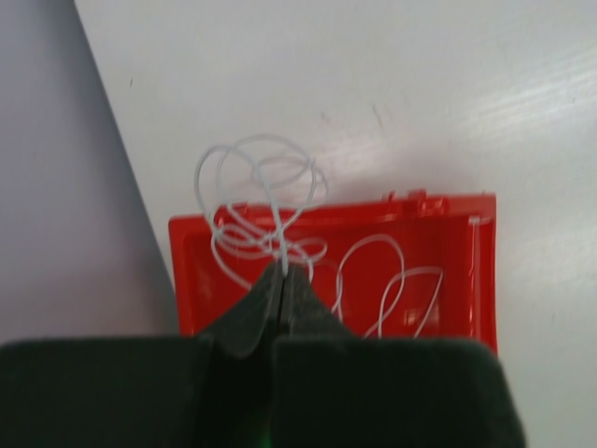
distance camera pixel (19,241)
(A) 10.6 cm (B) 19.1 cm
(B)
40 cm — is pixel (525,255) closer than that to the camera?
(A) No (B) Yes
(B)
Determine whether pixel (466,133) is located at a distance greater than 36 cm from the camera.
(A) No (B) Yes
(A)
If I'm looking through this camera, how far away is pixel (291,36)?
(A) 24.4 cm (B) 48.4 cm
(A)
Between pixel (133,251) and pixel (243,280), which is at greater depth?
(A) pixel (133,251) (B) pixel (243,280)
(A)
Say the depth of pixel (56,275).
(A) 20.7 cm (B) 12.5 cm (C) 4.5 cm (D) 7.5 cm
(A)
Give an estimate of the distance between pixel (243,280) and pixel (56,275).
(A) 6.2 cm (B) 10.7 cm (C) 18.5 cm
(B)
